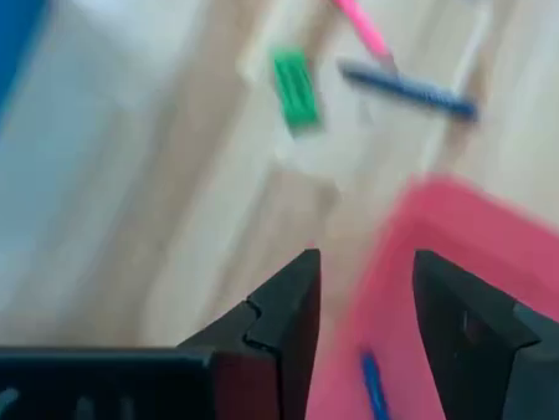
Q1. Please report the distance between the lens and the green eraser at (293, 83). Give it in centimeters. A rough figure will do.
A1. 24 centimeters.

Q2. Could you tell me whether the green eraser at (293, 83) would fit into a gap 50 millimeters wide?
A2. Yes.

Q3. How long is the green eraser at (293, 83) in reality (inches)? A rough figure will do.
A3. 2 inches.

